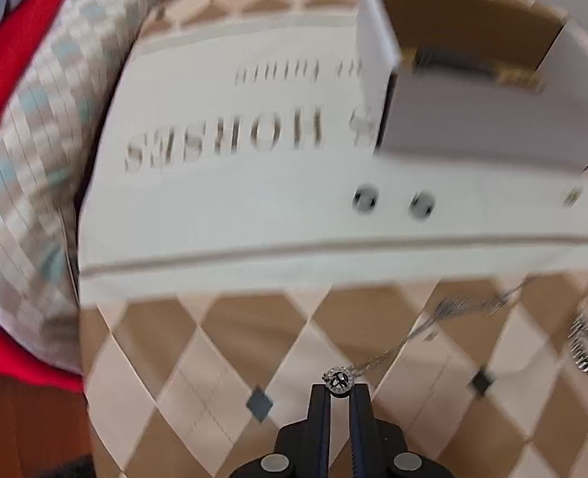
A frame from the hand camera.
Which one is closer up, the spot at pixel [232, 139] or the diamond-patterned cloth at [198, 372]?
diamond-patterned cloth at [198, 372]
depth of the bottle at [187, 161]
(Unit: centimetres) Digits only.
not visible
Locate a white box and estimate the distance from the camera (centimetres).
[477, 138], 19.5 cm
